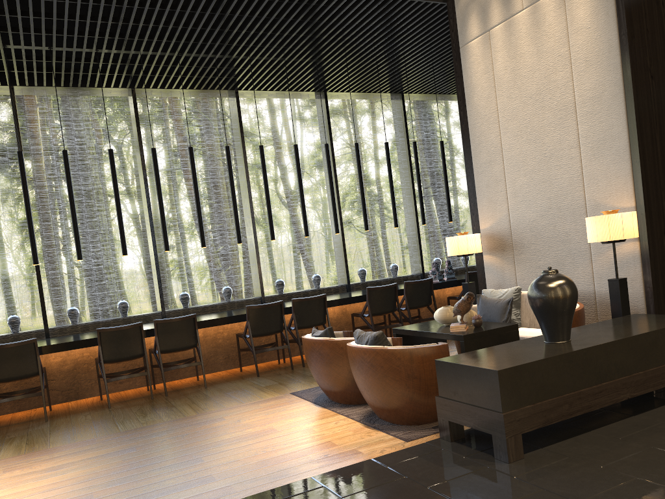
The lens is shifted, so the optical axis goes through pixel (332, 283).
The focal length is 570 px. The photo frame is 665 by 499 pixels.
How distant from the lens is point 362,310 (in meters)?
7.49

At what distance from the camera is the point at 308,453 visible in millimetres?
3744

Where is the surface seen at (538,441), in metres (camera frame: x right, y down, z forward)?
(1.23, 0.94, 3.44)

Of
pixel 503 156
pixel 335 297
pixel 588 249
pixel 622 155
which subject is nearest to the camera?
pixel 622 155

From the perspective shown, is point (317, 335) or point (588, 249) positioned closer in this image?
point (317, 335)

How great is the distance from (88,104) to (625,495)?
25.4 feet

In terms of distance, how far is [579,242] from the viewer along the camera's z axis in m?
5.29

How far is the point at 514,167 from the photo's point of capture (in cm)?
589

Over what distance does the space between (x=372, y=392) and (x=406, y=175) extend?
6726 millimetres

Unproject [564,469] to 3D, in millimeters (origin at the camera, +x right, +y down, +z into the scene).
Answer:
(1203, 966, 2988)

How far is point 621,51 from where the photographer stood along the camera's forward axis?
470 cm

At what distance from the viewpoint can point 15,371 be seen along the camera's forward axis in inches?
222

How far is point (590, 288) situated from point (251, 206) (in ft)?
16.9

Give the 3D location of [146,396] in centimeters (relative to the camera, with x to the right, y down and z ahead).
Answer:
(-203, 123, 626)

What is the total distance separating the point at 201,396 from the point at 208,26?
400 cm

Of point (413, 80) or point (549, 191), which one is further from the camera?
point (413, 80)

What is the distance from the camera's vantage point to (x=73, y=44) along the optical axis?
6.34 metres

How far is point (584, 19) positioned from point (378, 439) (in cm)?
396

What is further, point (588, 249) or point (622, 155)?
point (588, 249)

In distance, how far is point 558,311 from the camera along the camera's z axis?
12.0ft

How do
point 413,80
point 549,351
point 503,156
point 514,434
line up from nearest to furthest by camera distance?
point 514,434 → point 549,351 → point 503,156 → point 413,80

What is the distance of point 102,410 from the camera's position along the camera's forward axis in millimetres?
5814

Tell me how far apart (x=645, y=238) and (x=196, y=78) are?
252 inches
